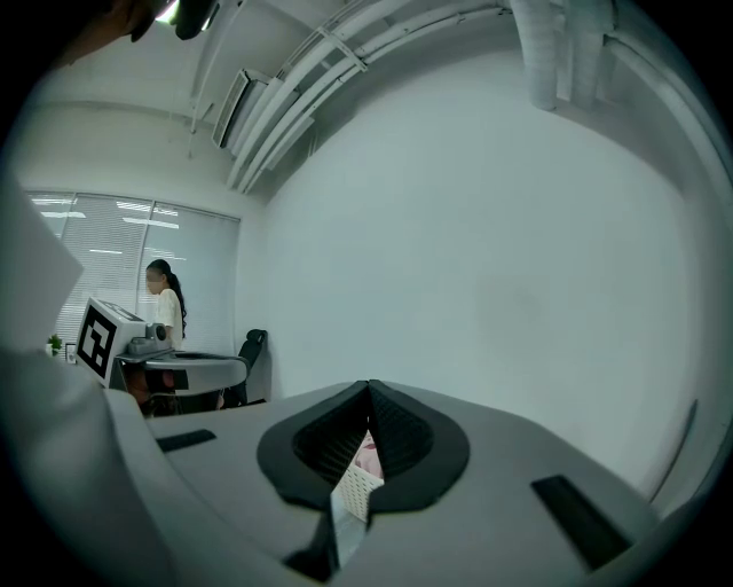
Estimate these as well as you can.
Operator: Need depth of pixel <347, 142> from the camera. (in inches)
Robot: roughly 36.4 in
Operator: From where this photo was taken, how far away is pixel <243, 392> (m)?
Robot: roughly 1.353 m
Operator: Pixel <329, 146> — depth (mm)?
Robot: roughly 1059 mm
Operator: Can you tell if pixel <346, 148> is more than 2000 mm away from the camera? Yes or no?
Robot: no
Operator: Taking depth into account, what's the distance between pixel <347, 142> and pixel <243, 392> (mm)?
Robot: roughly 2296 mm
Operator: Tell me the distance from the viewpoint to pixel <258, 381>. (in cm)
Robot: roughly 172.5 cm
